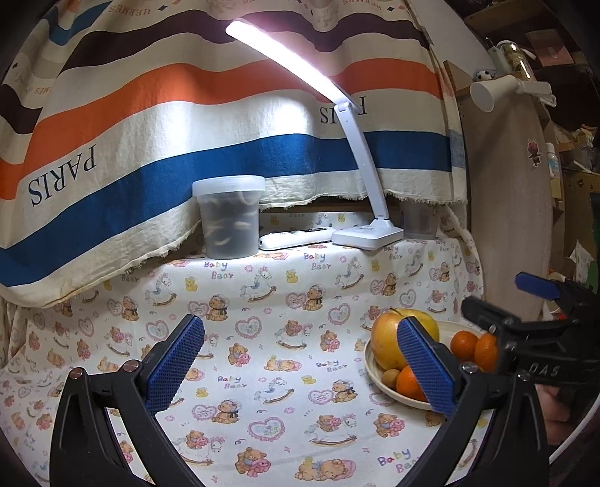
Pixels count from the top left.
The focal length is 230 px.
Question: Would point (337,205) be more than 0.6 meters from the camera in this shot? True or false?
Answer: False

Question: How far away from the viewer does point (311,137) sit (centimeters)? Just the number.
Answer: 34

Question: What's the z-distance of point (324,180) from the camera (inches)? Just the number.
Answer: 17

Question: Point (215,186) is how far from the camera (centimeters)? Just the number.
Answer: 26

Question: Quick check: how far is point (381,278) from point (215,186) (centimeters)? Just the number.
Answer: 28

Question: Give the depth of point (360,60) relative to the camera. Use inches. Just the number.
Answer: 11

